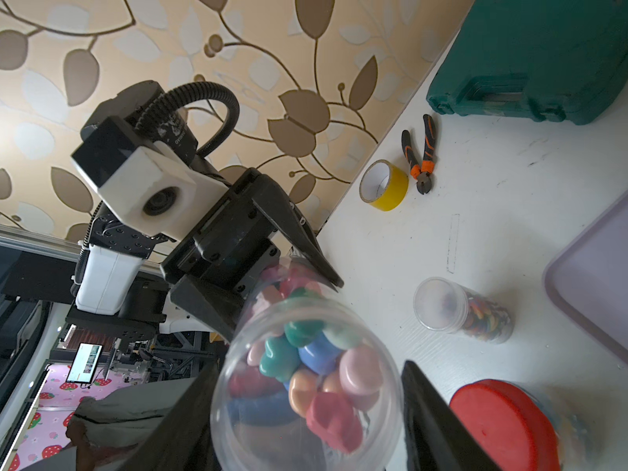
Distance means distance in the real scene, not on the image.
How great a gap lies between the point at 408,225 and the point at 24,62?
77.4cm

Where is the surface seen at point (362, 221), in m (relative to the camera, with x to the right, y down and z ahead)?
(0.110, -0.031, 0.618)

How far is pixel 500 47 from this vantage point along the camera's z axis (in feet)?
1.268

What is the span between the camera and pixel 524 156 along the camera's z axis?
37.3cm

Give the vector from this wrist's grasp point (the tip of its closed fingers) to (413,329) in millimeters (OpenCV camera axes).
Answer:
(164, 92, 345)

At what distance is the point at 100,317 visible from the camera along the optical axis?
38.1cm

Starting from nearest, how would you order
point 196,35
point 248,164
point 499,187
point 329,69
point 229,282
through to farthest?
point 229,282
point 499,187
point 196,35
point 329,69
point 248,164

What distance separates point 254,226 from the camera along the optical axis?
184 mm

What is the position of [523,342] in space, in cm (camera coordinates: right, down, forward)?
(24.3, 11.6, 32.1)

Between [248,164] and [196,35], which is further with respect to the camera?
[248,164]

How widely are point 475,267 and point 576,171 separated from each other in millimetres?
151

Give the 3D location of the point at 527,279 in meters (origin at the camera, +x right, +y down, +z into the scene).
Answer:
(0.258, 0.049, 0.334)

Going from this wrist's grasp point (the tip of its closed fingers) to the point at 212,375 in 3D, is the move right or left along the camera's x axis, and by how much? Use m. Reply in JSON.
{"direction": "left", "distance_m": 0.030}

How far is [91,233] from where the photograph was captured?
0.277 m

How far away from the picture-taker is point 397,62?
0.613 meters

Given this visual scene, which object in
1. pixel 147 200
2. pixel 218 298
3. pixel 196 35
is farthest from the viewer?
pixel 196 35

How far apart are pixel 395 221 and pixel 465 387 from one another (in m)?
0.330

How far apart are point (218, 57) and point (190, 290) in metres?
0.535

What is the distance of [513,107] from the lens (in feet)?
1.212

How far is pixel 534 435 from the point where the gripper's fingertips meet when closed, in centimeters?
20.9

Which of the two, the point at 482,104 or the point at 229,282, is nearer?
the point at 229,282

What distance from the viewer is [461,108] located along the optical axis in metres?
0.441

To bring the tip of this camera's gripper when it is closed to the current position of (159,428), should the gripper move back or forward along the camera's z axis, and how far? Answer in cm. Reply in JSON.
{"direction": "back", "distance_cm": 3.0}

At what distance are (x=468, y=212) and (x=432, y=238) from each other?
0.065 meters

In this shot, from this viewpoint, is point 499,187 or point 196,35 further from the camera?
point 196,35

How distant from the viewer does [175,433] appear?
0.065 meters

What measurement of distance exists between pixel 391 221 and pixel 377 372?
483mm
